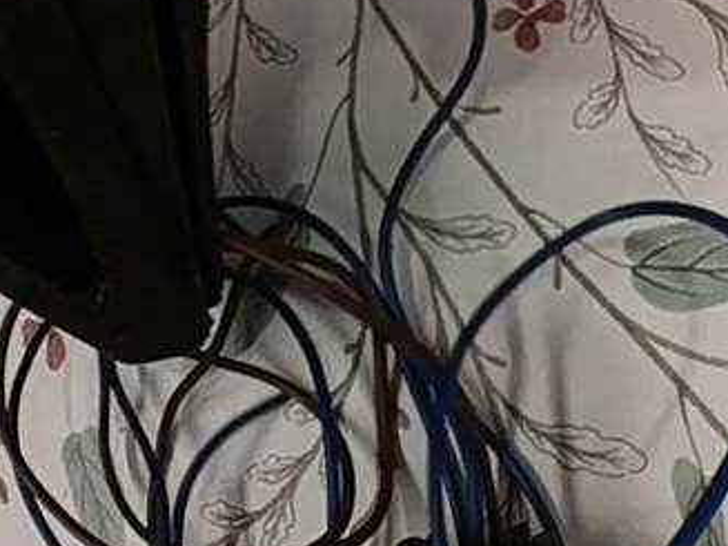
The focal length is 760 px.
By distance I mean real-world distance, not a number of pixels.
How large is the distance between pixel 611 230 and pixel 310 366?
50mm

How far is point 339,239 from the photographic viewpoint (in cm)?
12.0

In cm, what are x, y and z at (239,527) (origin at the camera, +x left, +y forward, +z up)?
(2.0, 11.6, -4.0)

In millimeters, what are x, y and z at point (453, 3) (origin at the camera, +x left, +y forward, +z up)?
(-15, 123, 46)

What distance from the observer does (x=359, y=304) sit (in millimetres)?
114

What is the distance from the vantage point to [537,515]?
0.331ft

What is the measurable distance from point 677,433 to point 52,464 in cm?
10.6

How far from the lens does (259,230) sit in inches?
4.94

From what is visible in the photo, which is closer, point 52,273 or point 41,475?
point 52,273

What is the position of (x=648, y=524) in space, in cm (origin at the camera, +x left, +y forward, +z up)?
(-3.8, 9.6, -3.6)

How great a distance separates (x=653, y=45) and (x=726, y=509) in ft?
0.234

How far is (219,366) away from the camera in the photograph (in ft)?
0.403

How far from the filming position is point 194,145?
0.291 ft

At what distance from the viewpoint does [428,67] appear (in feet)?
0.399

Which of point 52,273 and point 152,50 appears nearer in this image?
point 152,50

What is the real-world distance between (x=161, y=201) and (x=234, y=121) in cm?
5.6

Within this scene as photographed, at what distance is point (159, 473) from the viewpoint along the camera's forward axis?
0.402 ft

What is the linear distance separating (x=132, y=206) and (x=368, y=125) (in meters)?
0.054

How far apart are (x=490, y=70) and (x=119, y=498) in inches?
3.76

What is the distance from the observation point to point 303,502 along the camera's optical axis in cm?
11.3

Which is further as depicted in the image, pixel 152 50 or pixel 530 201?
pixel 530 201

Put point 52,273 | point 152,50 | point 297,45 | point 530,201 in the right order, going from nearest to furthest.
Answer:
1. point 152,50
2. point 52,273
3. point 530,201
4. point 297,45

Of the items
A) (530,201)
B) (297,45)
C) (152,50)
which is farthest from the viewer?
(297,45)
